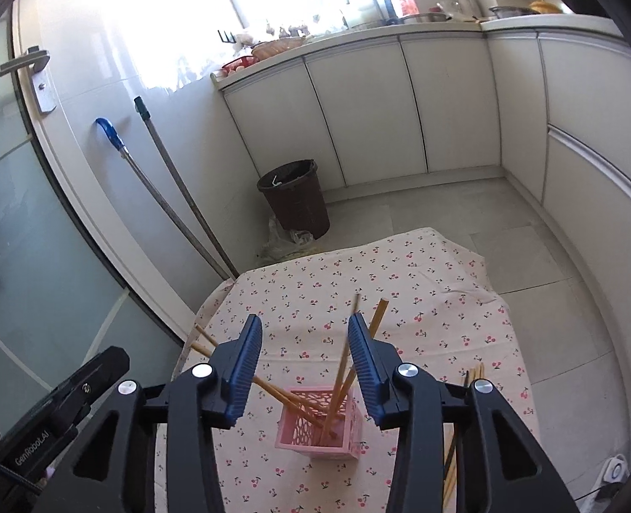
* **camera-nearest of the surface at (222, 329) and the surface at (141, 421):** the surface at (141, 421)
* **the surface at (175, 191) to the surface at (228, 399) depth separation:** 62.6 cm
* **measured depth of the surface at (459, 160):** 103.0 cm
* **the surface at (248, 166) z-depth:** 114.7 cm
* **the surface at (96, 215) distance from lens:** 34.3 cm
